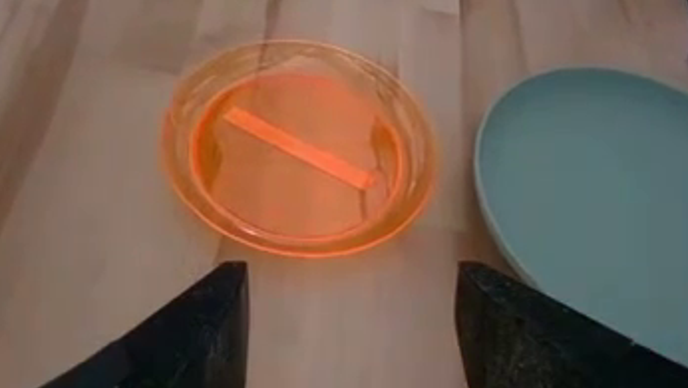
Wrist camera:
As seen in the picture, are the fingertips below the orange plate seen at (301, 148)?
yes

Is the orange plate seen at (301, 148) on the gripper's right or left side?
left

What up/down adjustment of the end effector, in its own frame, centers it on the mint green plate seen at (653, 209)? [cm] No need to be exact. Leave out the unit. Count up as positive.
-9

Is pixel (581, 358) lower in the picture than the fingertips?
yes

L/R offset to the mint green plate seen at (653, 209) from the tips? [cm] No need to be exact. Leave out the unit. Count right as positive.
+20

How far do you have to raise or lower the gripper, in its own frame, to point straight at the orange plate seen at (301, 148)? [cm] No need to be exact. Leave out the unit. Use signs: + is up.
-6

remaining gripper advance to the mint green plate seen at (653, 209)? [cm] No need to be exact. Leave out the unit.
27

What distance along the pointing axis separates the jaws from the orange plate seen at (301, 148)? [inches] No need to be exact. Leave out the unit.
11

